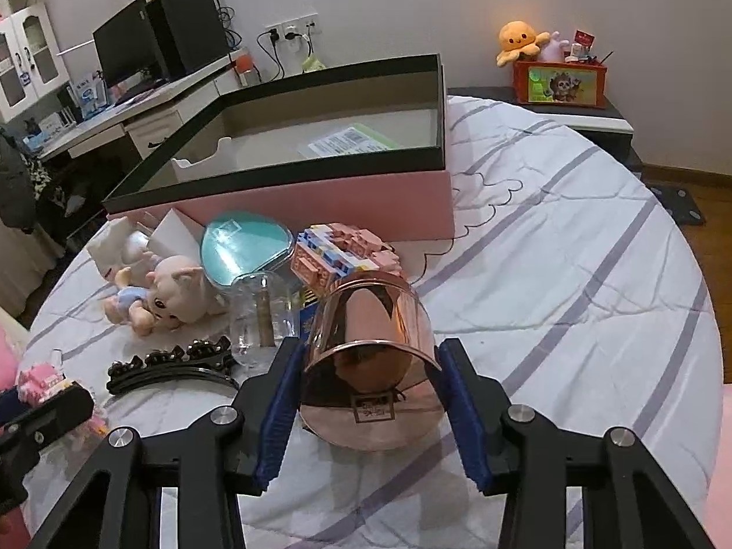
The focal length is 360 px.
**If the copper cylinder @ [368, 393] and the toy are sorted by x with reverse=False, which ends up last, the toy or the copper cylinder @ [368, 393]?
A: the toy B: the copper cylinder**
A

**Between the claim that the toy is further left than the copper cylinder @ [368, 393] and the claim that the copper cylinder @ [368, 393] is further left than the toy, which is correct, the first claim or the second claim?
A: the second claim B: the first claim**
A

